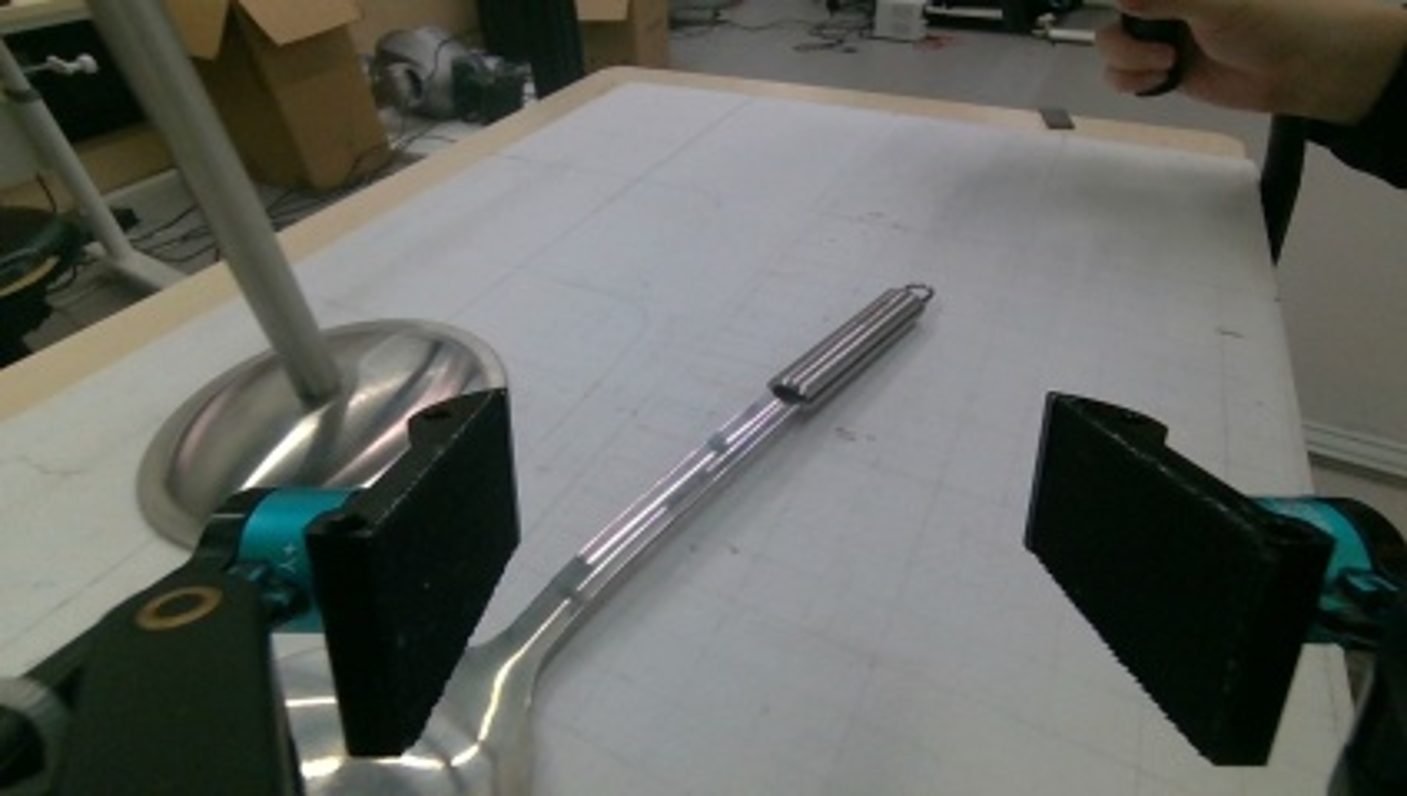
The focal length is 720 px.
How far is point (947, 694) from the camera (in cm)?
20.8
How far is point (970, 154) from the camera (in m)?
0.515
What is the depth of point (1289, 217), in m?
0.466
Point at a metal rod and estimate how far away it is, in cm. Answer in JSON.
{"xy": [230, 217], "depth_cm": 24.6}
